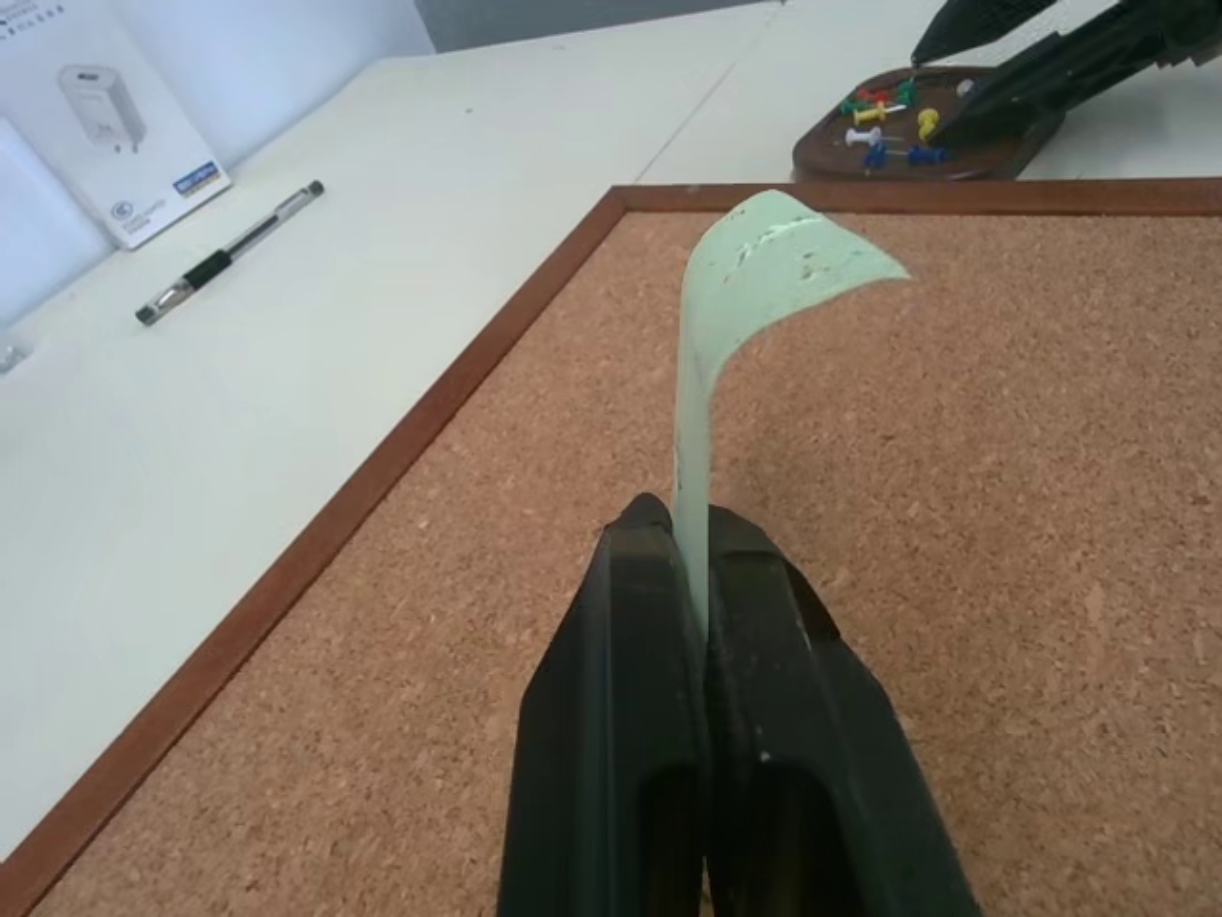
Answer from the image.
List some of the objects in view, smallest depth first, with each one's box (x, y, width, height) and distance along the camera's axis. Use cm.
cork board: [34, 214, 1188, 703], 17.6 cm
push pin: [907, 145, 40, 21], 27.3 cm
push pin: [916, 109, 23, 32], 28.3 cm
brown wooden tray: [792, 67, 272, 114], 29.8 cm
black pen: [136, 180, 189, 147], 43.5 cm
white box: [0, 0, 231, 248], 46.2 cm

